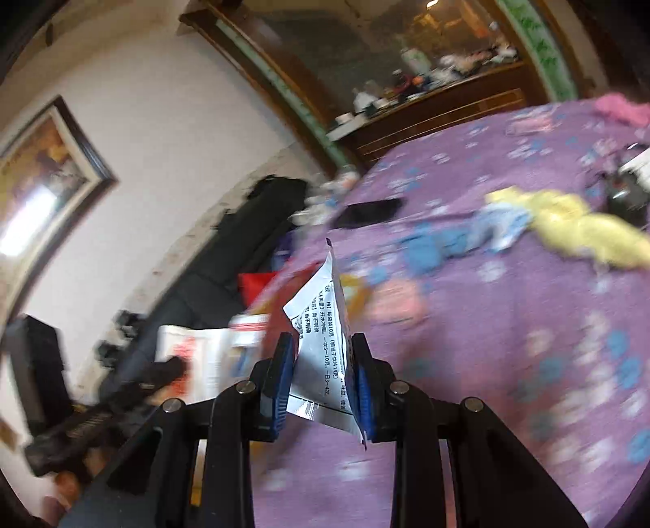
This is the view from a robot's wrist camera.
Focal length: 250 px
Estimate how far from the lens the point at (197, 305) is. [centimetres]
107.8 cm
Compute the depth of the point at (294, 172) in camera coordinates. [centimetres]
172.8 cm
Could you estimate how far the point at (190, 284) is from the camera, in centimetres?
110.6 cm
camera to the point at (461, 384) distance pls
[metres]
0.149 m
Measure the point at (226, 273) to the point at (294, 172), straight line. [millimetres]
957 mm
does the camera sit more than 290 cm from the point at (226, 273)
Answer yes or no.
no
